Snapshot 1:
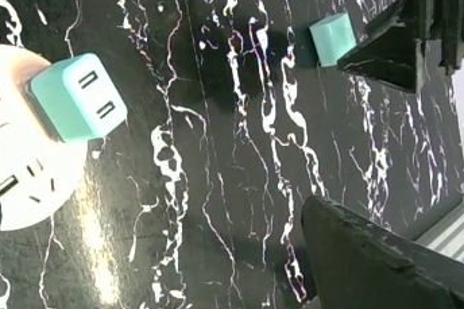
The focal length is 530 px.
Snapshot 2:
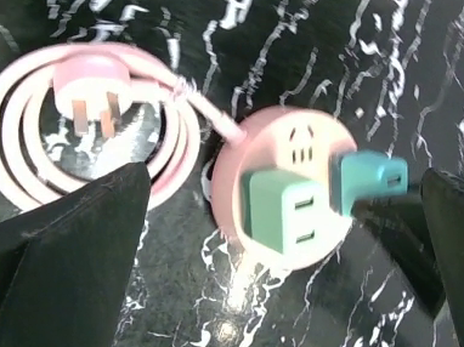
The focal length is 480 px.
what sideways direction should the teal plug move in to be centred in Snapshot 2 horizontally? left
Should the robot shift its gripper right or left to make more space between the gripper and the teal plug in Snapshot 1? left
